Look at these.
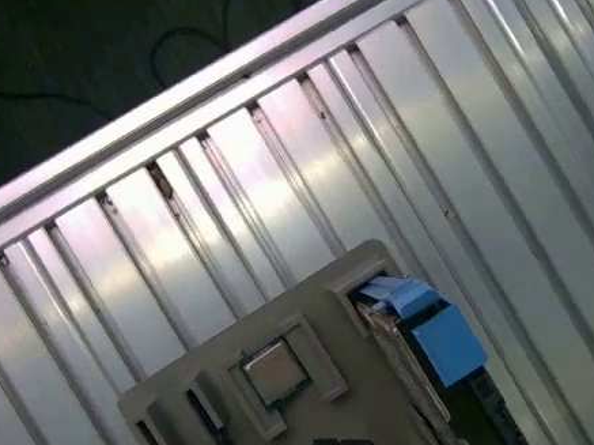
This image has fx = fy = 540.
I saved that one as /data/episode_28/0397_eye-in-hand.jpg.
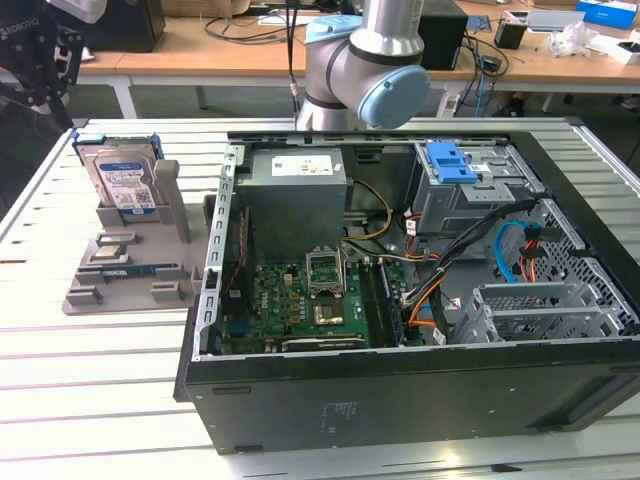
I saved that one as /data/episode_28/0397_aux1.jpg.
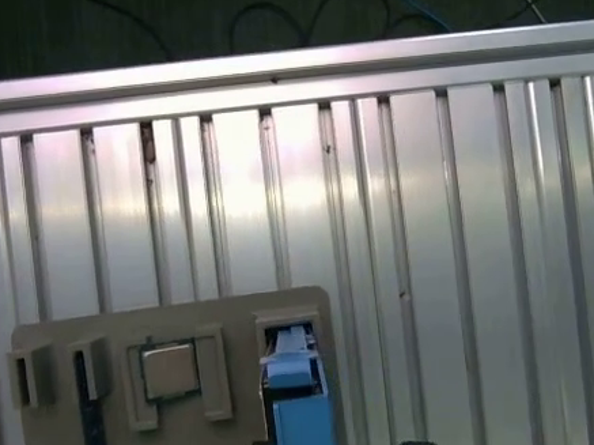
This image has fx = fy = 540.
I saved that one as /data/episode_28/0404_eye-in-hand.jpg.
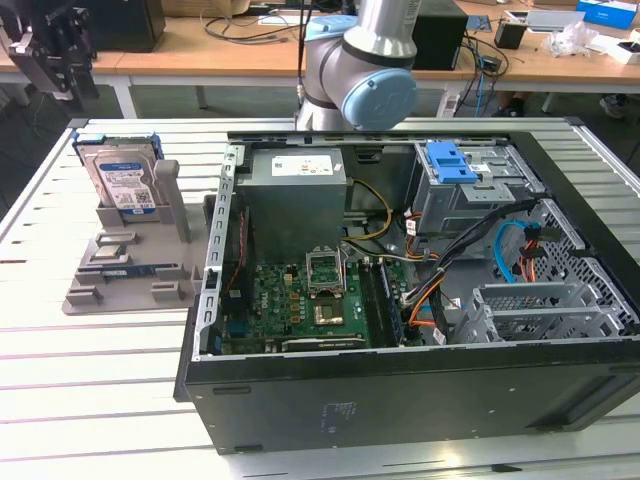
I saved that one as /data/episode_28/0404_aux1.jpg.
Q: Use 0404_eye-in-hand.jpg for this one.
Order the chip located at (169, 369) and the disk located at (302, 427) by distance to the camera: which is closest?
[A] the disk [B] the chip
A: [A] the disk
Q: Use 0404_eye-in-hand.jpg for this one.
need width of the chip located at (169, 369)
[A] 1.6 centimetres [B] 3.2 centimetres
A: [B] 3.2 centimetres
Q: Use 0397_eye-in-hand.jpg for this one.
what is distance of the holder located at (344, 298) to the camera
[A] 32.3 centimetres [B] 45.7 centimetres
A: [A] 32.3 centimetres
